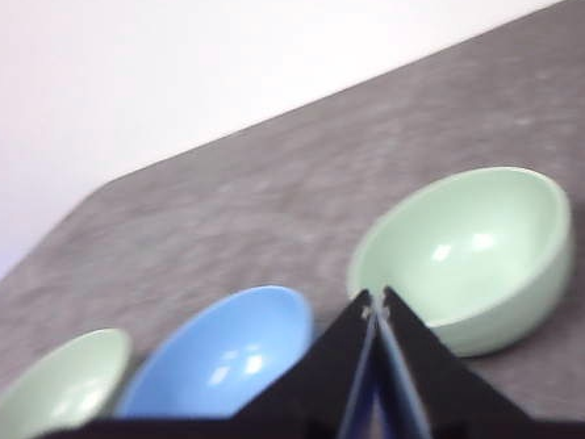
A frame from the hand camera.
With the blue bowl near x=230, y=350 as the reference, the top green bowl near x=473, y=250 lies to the right in the picture.
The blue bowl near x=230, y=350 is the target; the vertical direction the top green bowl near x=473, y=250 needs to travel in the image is down.
